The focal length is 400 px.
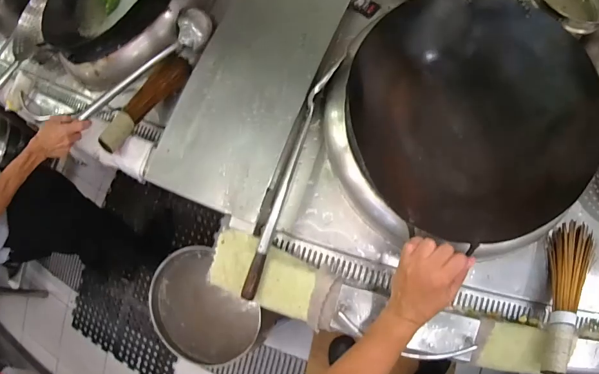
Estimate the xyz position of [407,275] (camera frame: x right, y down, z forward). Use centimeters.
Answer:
(14.0, 12.1, 50.8)

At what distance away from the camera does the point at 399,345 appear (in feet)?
1.631

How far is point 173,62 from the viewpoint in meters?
0.935

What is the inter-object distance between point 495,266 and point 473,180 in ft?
0.813

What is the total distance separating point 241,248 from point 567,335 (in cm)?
63.2

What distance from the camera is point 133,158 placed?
2.833 feet

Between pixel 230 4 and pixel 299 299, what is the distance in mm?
746

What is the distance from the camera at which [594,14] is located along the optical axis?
2.260 ft

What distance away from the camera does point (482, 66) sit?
65.0cm

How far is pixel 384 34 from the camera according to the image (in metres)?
0.614

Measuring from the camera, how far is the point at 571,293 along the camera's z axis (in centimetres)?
59.3

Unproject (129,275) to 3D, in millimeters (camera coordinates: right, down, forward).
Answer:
(-866, 443, 1808)

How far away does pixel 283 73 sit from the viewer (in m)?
0.828

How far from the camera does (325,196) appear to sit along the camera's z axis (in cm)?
80.7

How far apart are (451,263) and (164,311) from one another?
85.9cm

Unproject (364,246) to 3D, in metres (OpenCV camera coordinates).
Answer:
(0.124, 0.119, 0.770)

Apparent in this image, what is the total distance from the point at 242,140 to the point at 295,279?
0.978 ft
